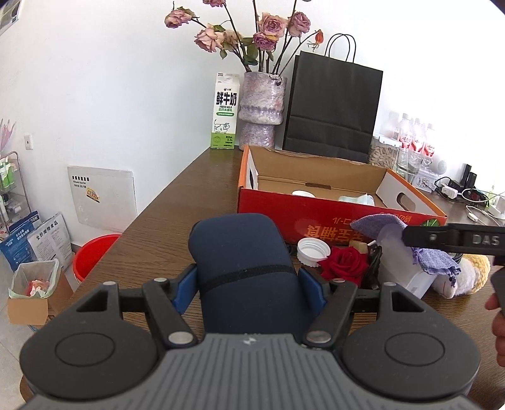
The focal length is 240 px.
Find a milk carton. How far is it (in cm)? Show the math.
Position in the image: (225, 111)
Edge pixels: (213, 110), (237, 112)
Span in pixels = √((237 − 213)² + (112 − 110)²) = 24 px
Real span ≈ 7.0 cm
Depth = focal length × real span ÷ span in pixels = 240 × 7.0 ÷ 24 = 70.0 cm
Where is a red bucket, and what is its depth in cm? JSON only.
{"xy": [92, 255], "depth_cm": 88.5}
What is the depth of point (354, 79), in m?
0.554
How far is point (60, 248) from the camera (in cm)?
102.4
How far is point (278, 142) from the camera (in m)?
0.765
